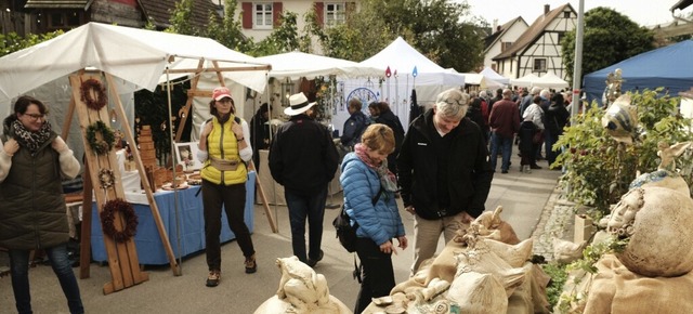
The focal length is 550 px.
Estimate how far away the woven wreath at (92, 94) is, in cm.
487.1
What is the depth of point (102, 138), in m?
4.86
